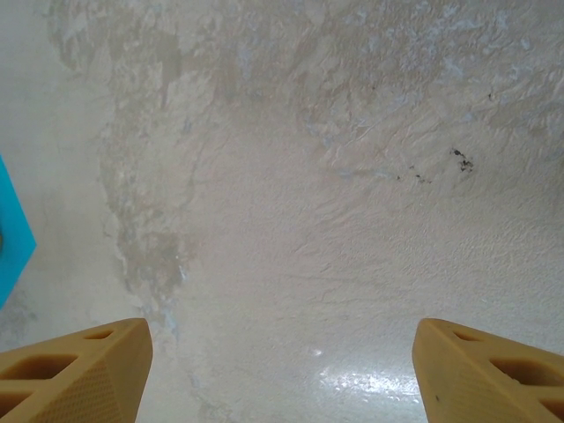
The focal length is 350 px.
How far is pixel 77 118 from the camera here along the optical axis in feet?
0.950

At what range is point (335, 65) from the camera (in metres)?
0.156

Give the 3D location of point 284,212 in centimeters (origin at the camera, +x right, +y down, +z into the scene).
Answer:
(0.2, 0.2, 18.2)

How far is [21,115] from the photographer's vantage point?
35.3 cm

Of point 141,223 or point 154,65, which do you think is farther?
point 141,223

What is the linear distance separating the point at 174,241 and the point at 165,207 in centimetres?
2.4

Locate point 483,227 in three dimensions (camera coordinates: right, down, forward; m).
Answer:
(0.077, 0.007, 0.131)

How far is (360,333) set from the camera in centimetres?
16.6

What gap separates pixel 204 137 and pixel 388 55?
0.373 ft

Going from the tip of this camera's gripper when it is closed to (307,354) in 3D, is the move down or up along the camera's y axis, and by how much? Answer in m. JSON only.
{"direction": "down", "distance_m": 0.044}

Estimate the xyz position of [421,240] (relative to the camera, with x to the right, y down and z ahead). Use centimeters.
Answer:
(5.9, 1.3, 14.4)

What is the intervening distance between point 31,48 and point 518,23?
1.259 ft

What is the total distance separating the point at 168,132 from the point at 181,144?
0.014 meters

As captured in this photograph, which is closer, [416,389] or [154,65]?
[416,389]

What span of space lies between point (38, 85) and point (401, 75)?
33.7cm

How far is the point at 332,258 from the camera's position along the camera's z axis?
0.556ft

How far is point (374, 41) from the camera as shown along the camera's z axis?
0.145 m

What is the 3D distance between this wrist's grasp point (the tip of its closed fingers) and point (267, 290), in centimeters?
10.3

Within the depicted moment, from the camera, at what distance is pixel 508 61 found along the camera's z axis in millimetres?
120

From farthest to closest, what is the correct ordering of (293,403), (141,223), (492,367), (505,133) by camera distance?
1. (141,223)
2. (293,403)
3. (505,133)
4. (492,367)

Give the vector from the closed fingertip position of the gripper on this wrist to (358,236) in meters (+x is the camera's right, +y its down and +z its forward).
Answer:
(0.035, -0.021, 0.067)

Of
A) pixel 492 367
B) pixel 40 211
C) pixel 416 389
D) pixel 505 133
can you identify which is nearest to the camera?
pixel 492 367

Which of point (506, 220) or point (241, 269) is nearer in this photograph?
point (506, 220)

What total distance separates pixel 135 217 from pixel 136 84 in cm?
9.5

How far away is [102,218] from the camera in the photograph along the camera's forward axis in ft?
0.942

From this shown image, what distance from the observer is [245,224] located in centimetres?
19.8

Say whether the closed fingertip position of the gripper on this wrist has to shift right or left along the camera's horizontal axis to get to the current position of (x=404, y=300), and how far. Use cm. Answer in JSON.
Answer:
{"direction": "right", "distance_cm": 5.4}
